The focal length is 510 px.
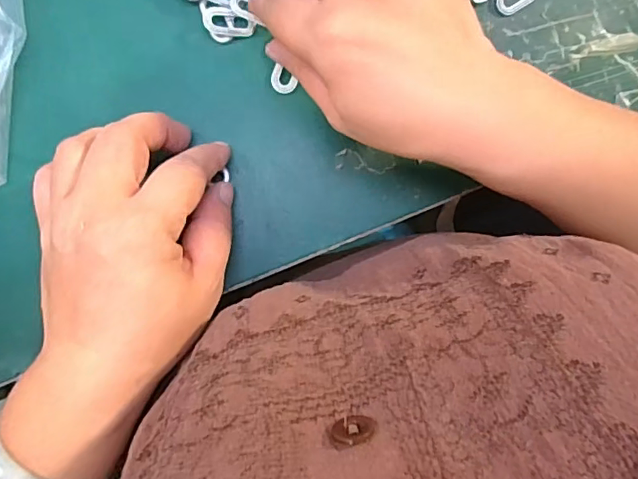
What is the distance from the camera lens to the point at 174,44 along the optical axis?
274 millimetres

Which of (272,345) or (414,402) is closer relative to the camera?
(414,402)

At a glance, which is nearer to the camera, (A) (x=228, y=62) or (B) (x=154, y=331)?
(B) (x=154, y=331)

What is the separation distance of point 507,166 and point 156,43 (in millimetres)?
190

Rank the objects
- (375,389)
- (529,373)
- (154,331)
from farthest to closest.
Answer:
(154,331)
(375,389)
(529,373)

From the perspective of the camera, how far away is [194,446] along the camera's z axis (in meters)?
0.164

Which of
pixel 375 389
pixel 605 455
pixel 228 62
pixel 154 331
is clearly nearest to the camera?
pixel 605 455

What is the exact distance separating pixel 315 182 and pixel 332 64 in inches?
3.40

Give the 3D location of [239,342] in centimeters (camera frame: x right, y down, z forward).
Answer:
(-3.0, 3.9, 20.4)

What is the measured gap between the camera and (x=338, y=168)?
10.94 inches

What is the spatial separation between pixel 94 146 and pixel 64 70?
73 millimetres

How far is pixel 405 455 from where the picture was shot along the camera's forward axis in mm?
143

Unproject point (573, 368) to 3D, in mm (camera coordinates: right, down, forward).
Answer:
(71, 36, 139)

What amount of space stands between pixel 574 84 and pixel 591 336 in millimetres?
198

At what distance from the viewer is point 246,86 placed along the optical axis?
0.275 meters

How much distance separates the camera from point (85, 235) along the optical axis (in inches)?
8.28

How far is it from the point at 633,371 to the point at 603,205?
0.331ft

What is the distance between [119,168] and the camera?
222mm

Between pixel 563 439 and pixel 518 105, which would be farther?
pixel 518 105

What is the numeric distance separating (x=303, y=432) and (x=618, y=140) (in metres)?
0.175

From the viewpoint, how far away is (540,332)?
0.496 ft

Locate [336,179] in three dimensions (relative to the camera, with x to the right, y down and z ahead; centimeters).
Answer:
(1.0, -3.3, 27.7)

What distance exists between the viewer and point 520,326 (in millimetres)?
156
